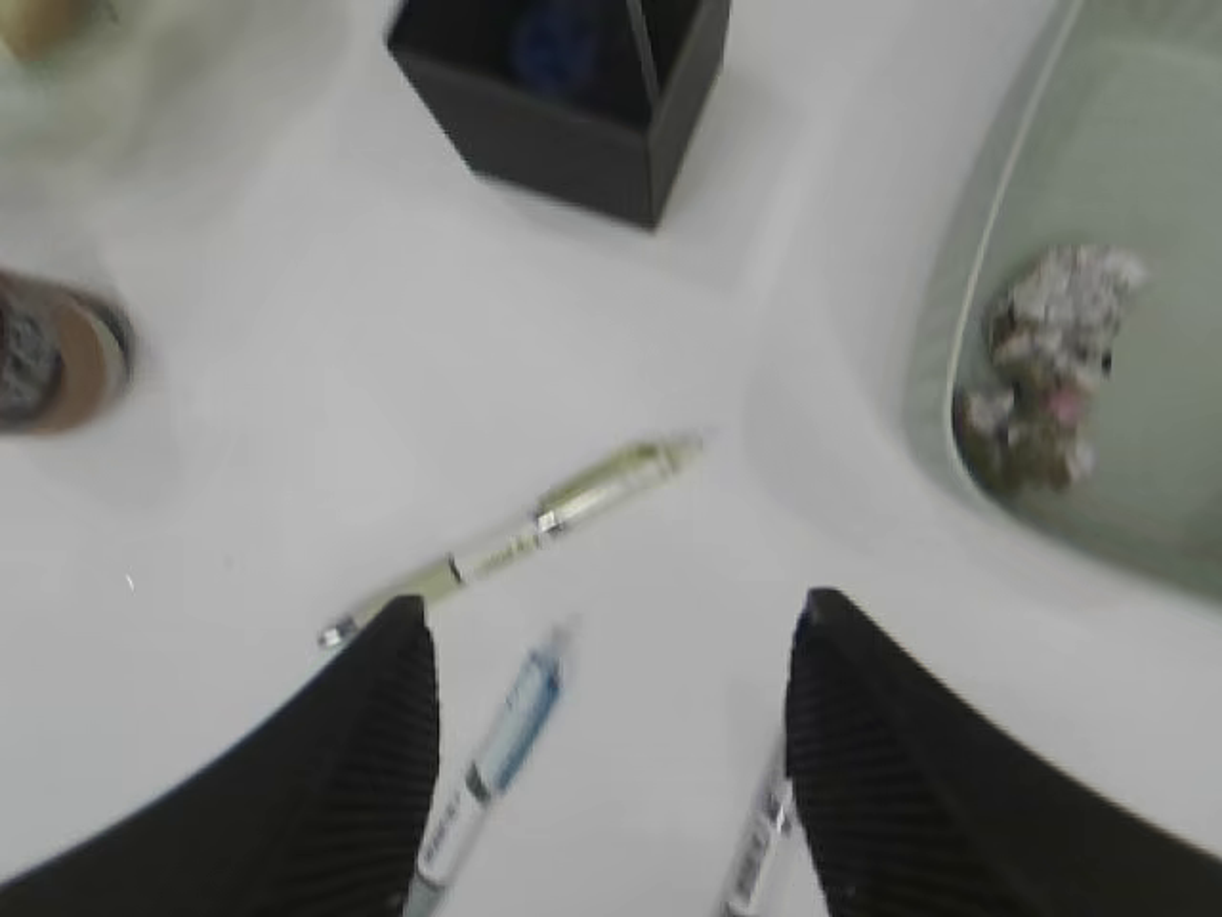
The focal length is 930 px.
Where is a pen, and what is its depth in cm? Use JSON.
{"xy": [638, 467], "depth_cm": 32.1}
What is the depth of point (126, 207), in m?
0.346
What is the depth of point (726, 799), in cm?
32.0
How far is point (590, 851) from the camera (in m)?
0.323
